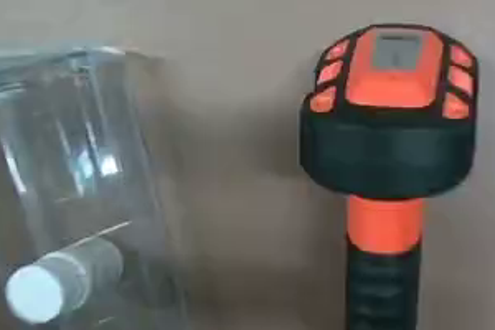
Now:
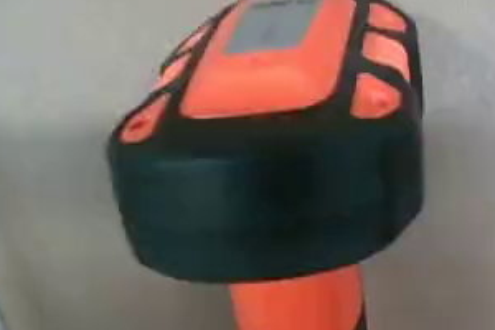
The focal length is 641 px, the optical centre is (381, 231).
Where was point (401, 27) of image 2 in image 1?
[469, 63]
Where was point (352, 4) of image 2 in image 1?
[441, 44]
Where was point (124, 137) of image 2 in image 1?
[312, 108]
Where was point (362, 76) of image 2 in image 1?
[447, 93]
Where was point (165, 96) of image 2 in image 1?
[332, 87]
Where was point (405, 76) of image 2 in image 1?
[469, 95]
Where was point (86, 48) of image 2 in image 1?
[257, 42]
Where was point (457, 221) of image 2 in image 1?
[483, 194]
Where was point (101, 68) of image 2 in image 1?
[264, 57]
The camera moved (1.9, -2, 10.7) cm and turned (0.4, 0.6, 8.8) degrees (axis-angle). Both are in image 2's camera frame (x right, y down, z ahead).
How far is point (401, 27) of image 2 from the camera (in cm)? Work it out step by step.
In image 1: (469, 63)
Lens distortion: small
With the camera's turn undone = (469, 63) rotated by (-0.4, -0.6, -8.8) degrees = (436, 57)
Parallax in x = 436 − 401 = 35 px
Pixels from centre = 436 − 381 = 55 px
Depth = (focal length × move right − pixels from centre × move ahead) / parallax = (641 × 1.9 − 55 × 10.7) / 35 = (1217.9 − 588.5) / 35 = 629.4 / 35 = 18.0 cm
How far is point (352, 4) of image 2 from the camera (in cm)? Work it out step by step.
In image 1: (441, 44)
Lens distortion: small
With the camera's turn undone = (441, 44) rotated by (-0.4, -0.6, -8.8) degrees = (405, 43)
Parallax in x = 405 − 352 = 53 px
Pixels from centre = 405 − 381 = 24 px
Depth = (focal length × move right − pixels from centre × move ahead) / parallax = (641 × 1.9 − 24 × 10.7) / 53 = (1217.9 − 256.8) / 53 = 961.1 / 53 = 18.1 cm
